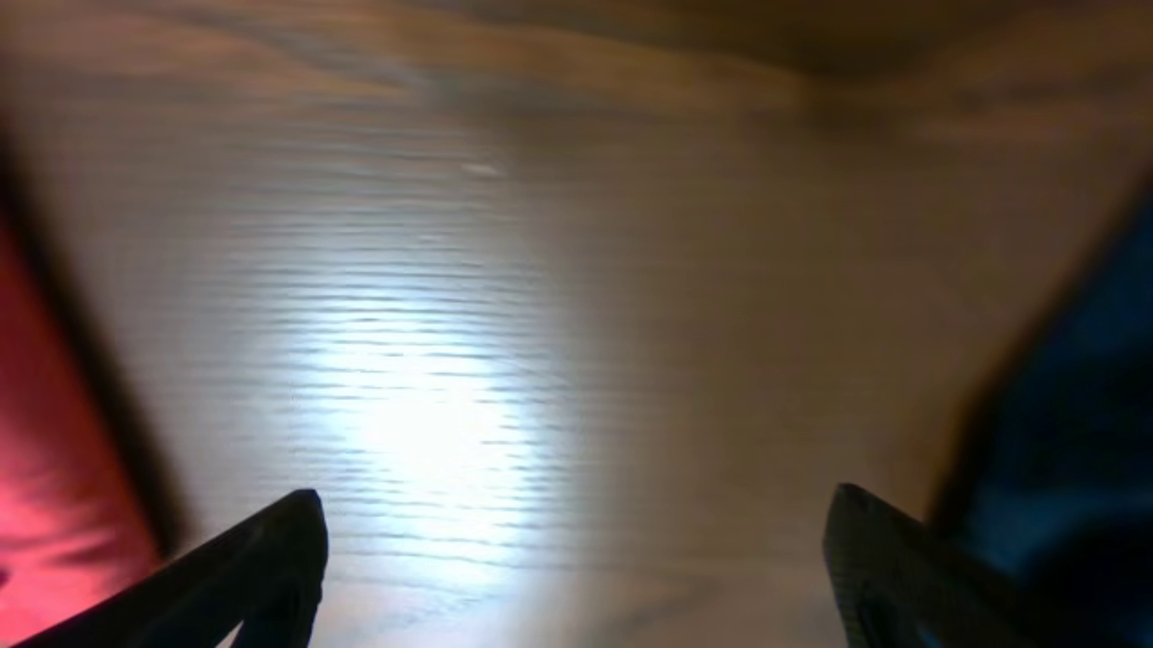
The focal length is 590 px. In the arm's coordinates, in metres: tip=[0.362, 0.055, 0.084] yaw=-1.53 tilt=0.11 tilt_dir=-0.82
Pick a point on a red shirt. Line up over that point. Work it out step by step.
Red shirt: at (44, 470)
Going straight down, the gripper lands at: (547, 329)
Gap right in the picture: about -0.154 m
Gap up in the picture: about -0.038 m
Picture right, in the arm's axes = (cos(yaw), sin(yaw)) = (cos(-1.53), sin(-1.53)) = (0.041, -0.999)
Picture up, in the arm's axes = (-sin(yaw), cos(yaw)) = (0.999, 0.041)
Move = gap right * picture right + gap up * picture up = -0.154 * (0.041, -0.999) + (-0.038) * (0.999, 0.041) = (-0.044, 0.152) m
New position = tip + move = (0.362, 0.055) + (-0.044, 0.152) = (0.318, 0.207) m
Distance to move = sqrt((-0.044)^2 + 0.152^2) = 0.158 m
Lined up to begin with (within 0.02 m)? 0.158 >= 0.02, so no
